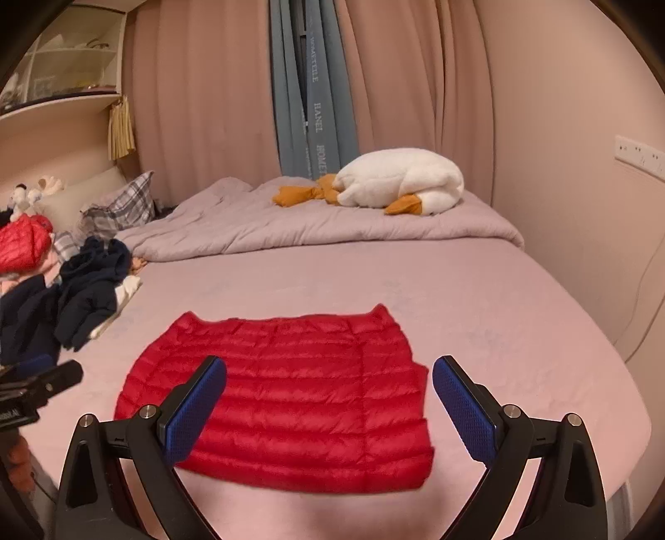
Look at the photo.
Q: Need depth of the surface at [254, 449] from the camera. Tell me briefly.
A: 210 millimeters from the camera.
Q: Work out how far the surface at [415, 499] is from the camera's viewpoint. Answer in a sentence.
A: It's roughly 195 millimeters from the lens.
Q: For the log: distance between the surface at [213, 324] and the surface at [289, 350]? Answer in a sentence.
A: My estimate is 173 millimeters.
Q: please estimate depth for the surface at [471, 482]
Answer in a sentence.
A: It's about 194 millimeters away.
Q: What's the distance to the surface at [289, 350] from the camera position? Answer in a sentence.
A: Its depth is about 316 millimeters.
Q: The surface at [239, 483] is how far from the camera? Tell me briefly.
A: 226 millimeters or so.
Q: Is the surface at [193, 204] less than 1700 millimeters from the camera?
A: Yes
